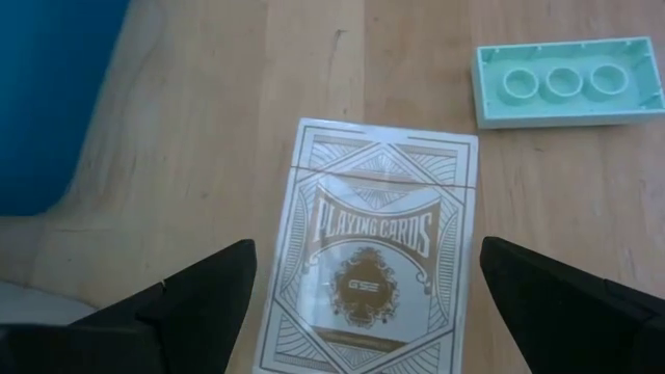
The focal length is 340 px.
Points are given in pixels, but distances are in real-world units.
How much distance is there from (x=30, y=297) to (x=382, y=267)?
5.44 inches

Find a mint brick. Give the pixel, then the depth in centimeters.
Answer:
[566, 84], 12.9 centimeters

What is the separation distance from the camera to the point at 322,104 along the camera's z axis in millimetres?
147

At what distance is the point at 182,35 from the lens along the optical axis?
162mm

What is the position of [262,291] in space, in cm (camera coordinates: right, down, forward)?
(-2.8, 3.9, 13.1)

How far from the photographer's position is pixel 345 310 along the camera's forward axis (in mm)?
126

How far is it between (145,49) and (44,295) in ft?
0.39

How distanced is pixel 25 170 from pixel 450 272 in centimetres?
17.0

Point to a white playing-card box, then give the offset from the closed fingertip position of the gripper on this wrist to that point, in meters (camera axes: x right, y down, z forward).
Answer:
[370,244], offset (0.004, 0.002, 0.021)

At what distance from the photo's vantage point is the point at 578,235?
12.5 cm

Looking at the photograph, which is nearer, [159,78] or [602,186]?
[602,186]

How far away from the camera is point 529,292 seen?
8.3 cm

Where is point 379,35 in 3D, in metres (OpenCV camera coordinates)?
(0.020, -0.070, 0.152)

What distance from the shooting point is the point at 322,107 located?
0.480 ft

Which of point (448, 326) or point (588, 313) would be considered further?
point (448, 326)

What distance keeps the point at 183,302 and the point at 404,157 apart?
99 millimetres

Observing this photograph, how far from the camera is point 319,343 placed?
12.4 cm

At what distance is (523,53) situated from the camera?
13.3 centimetres
